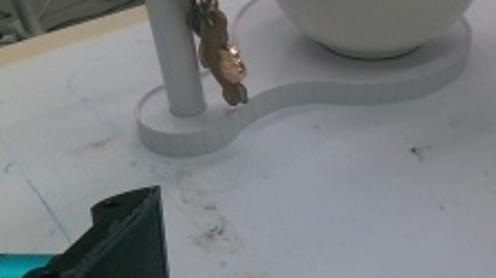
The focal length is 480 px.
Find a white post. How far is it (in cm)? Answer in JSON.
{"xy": [166, 5], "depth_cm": 22.6}
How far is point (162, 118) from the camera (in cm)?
26.6
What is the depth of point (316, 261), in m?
0.21
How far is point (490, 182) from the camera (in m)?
0.25
